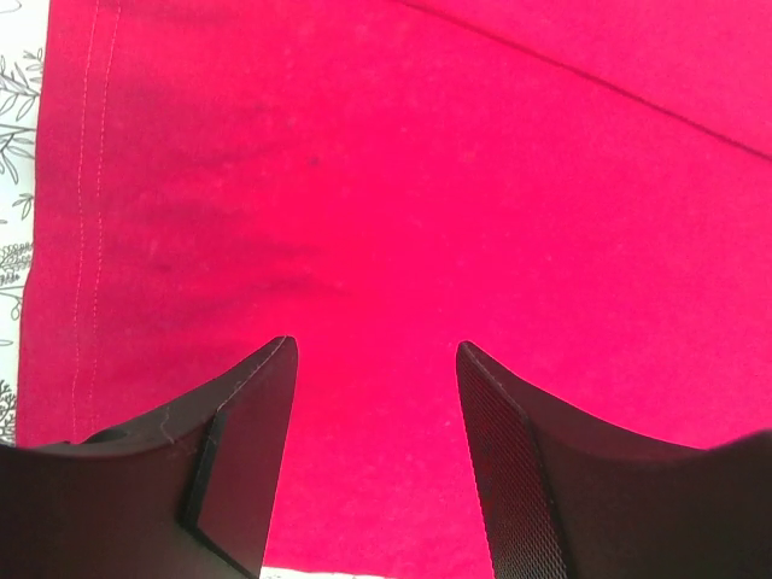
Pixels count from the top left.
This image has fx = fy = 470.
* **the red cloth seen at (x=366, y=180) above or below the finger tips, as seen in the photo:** above
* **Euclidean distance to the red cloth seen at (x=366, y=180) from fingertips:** 7 cm
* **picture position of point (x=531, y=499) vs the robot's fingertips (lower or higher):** lower
